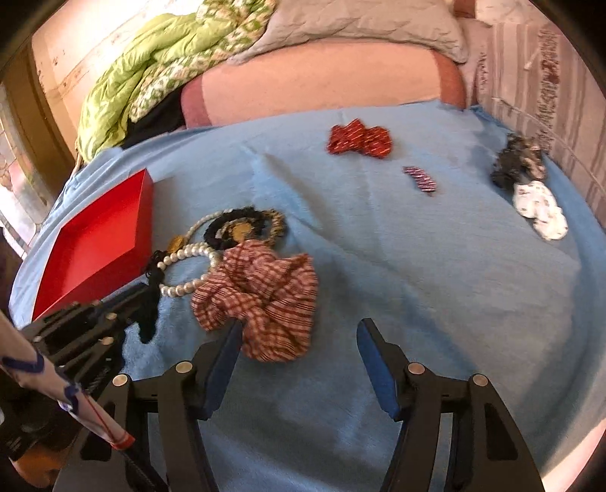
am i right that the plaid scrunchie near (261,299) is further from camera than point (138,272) no
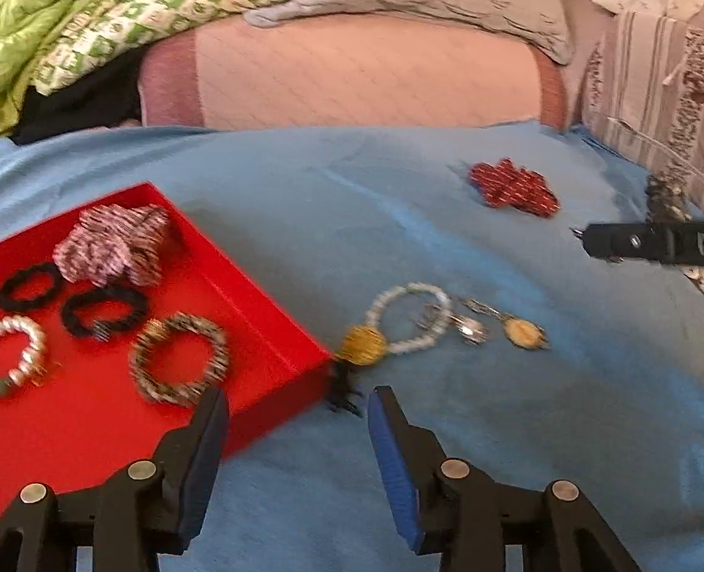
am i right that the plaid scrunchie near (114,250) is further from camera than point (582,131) no
